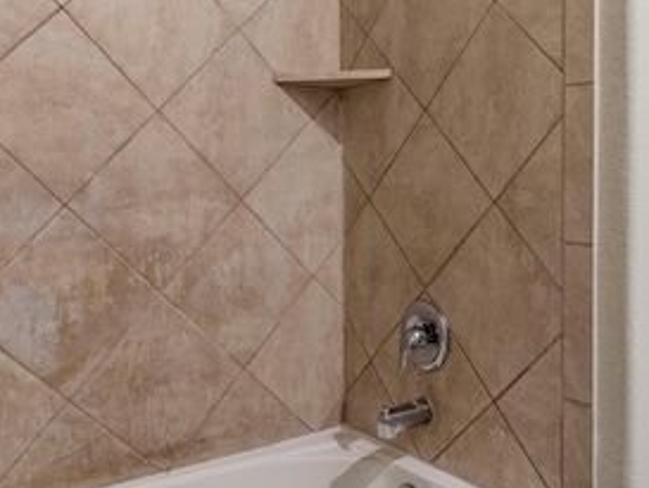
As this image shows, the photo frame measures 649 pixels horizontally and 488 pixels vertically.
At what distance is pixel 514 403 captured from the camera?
147 centimetres

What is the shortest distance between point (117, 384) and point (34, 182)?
1.55 feet

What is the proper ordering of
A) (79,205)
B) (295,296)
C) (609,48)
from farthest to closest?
(295,296), (79,205), (609,48)

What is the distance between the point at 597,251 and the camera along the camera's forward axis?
1314 millimetres

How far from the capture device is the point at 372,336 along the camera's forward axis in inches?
72.6

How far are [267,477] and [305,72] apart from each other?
97cm

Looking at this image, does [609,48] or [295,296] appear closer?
[609,48]

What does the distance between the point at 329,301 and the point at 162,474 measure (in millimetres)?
584

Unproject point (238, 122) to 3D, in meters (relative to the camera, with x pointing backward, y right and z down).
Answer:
(-1.72, -0.21, -0.29)

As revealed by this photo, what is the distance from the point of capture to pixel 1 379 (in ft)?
4.76

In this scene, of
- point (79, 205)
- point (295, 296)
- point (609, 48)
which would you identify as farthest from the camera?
point (295, 296)

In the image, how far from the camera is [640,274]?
1299 mm

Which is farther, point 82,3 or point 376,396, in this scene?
point 376,396

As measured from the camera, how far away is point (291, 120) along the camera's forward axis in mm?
1805

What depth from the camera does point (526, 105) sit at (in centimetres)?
140

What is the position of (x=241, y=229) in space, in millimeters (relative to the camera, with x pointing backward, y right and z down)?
(-1747, -202, -37)

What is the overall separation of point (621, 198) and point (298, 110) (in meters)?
0.83

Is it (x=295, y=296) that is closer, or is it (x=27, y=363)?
(x=27, y=363)

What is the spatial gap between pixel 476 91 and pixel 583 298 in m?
0.47

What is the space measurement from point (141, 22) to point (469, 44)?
27.7 inches

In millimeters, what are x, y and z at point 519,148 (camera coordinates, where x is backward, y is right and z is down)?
(-1421, 376, -187)

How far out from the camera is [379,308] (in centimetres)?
181

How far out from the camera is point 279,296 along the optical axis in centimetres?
182
